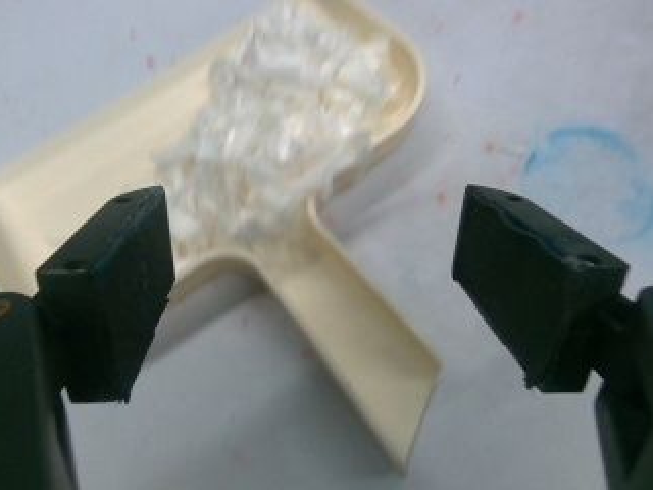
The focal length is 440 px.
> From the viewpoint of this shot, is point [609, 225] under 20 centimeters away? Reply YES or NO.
YES
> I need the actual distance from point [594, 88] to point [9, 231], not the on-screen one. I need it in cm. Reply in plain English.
My estimate is 24.4 centimeters.
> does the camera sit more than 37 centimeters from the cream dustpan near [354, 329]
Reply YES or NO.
NO
